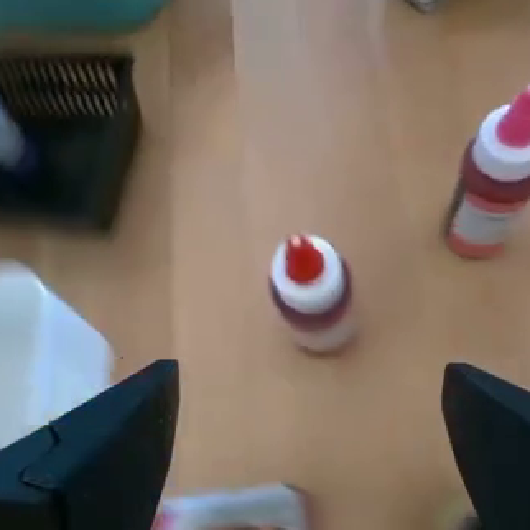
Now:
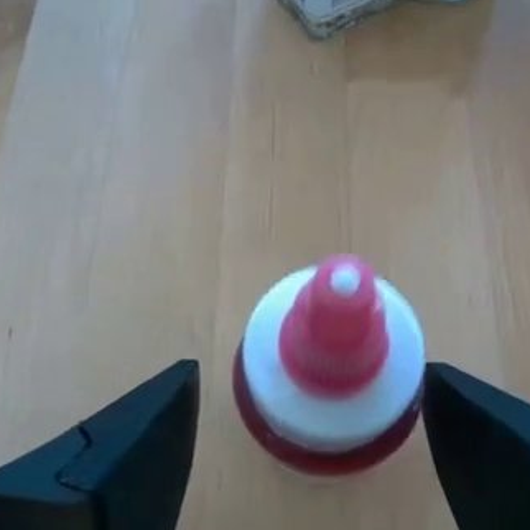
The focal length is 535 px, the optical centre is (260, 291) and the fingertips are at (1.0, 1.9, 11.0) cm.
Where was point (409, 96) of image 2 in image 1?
[491, 37]
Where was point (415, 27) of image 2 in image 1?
out of view
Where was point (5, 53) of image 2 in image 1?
[222, 58]
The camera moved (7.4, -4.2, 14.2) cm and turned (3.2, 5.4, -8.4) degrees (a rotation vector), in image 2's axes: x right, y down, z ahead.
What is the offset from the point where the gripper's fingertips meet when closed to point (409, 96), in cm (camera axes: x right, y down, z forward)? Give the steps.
Match in image 1: (491, 37)
Lens distortion: too large to triangulate
Depth by eye ≈ 21.2 cm
Right of the camera = (x - centre x) * depth / focal length = (409 - 260) * 21.2 / 535 = 5.9 cm
Down from the camera = (y - centre y) * depth / focal length = (96 - 291) * 21.2 / 535 = -7.7 cm
From the fingertips = (right, down, depth) - fingertips = (5.9, -7.7, 21.2) - (1.0, 1.9, 11.0) = (4.9, -9.6, 10.2) cm
Would the fingertips close on that exact spot? no
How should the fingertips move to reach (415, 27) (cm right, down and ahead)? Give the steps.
Match in image 1: out of view, so can't triangulate
Depth by eye ≈ 22.5 cm
Right of the camera ≈ 6.6 cm
Down from the camera ≈ -11.3 cm
From the fingertips = (right, down, depth) - fingertips = (6.6, -11.3, 22.5) - (1.0, 1.9, 11.0) = (5.6, -13.2, 11.5) cm
Would the fingertips close on that exact spot? no
